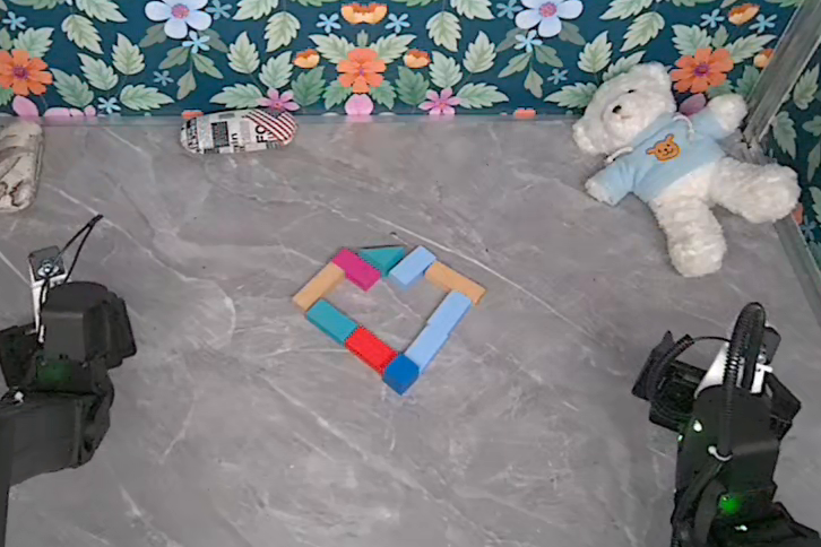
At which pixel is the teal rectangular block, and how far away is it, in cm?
(326, 314), 101.7 cm
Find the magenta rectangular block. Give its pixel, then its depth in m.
(357, 270), 1.050 m
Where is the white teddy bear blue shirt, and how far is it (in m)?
(663, 150), 1.071 m
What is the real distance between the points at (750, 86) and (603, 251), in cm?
38.0
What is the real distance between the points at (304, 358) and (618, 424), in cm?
36.2
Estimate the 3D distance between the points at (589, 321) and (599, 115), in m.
0.295
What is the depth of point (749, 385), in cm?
73.2
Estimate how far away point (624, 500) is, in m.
0.878
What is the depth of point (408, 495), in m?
0.882
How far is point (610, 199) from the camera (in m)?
1.116
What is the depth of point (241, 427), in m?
0.932
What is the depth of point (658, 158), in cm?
107.2
